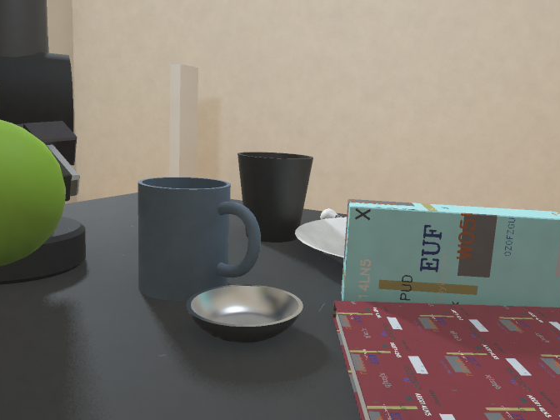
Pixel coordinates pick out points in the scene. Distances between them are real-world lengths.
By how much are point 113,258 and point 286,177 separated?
0.661 feet

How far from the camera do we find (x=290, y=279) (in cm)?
47.0

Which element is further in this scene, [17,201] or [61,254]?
[61,254]

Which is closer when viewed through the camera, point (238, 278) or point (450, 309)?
point (450, 309)

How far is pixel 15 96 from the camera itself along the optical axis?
42.0 cm

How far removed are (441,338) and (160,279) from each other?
0.708 ft

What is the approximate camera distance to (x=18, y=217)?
191 mm

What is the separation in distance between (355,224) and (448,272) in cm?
8.2

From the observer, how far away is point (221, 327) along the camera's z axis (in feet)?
1.033

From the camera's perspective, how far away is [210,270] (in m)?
0.414

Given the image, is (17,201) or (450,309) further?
(450,309)

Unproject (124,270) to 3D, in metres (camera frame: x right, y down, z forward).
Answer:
(-0.141, 0.055, 0.478)

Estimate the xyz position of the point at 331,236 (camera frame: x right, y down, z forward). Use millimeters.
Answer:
(60, 31, 598)

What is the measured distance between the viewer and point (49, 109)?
0.430 metres

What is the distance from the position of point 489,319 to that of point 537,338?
3.7 cm

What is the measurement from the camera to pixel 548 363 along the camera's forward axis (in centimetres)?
28.9

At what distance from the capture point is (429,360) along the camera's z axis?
28.9cm
